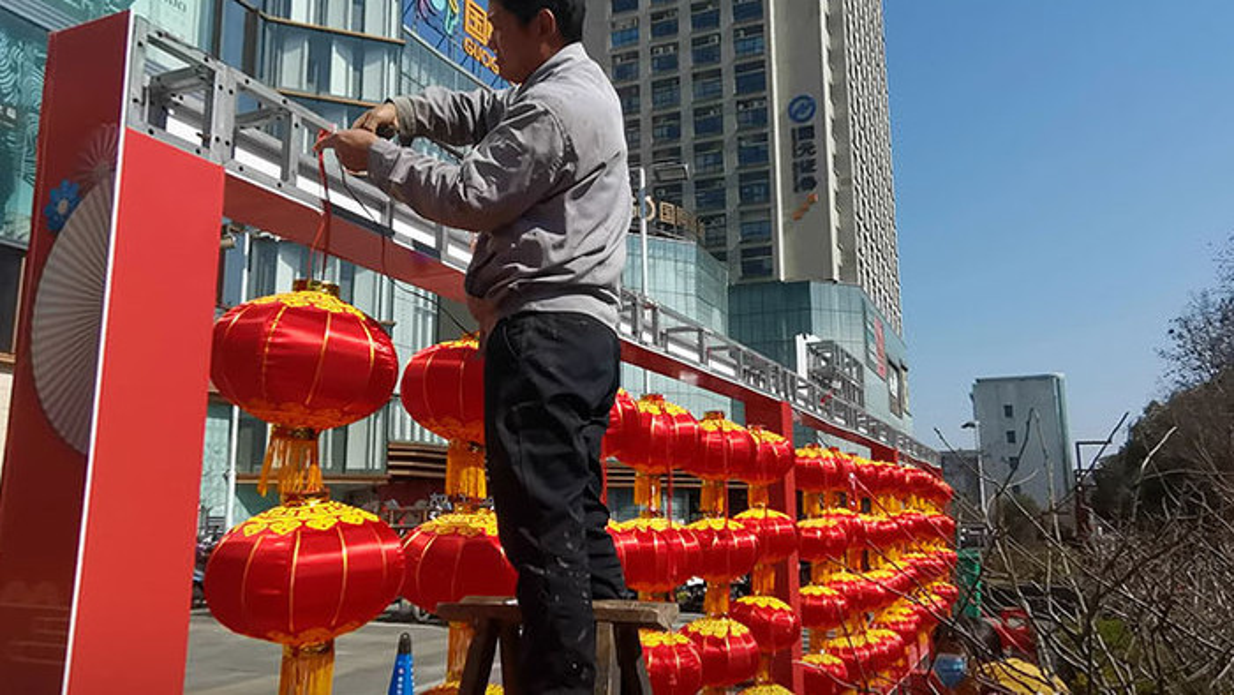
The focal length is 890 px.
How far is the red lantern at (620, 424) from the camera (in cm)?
487.5
